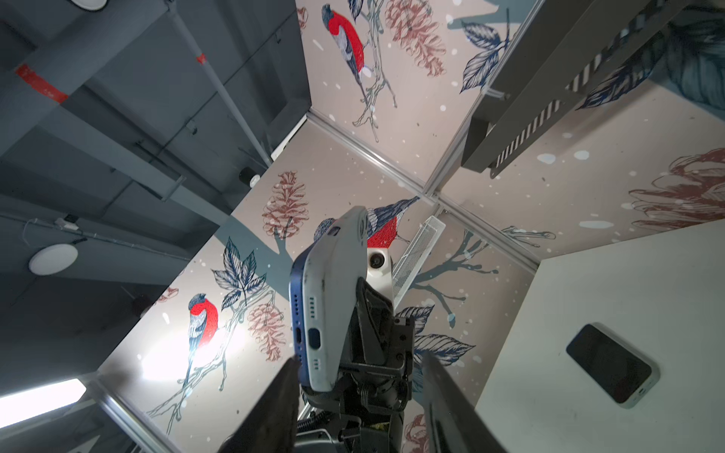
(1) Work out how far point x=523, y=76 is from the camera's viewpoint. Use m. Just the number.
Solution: 0.398
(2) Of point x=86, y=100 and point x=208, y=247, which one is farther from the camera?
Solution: point x=86, y=100
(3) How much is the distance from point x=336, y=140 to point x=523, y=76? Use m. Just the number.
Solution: 0.665
